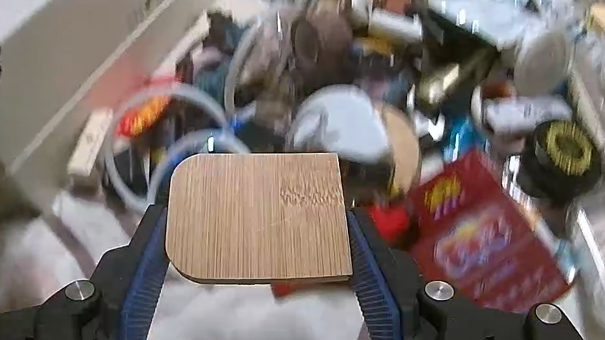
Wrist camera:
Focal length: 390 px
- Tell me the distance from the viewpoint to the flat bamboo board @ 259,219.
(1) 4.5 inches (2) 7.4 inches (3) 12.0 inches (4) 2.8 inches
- 1
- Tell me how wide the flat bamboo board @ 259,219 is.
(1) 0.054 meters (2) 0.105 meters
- 1
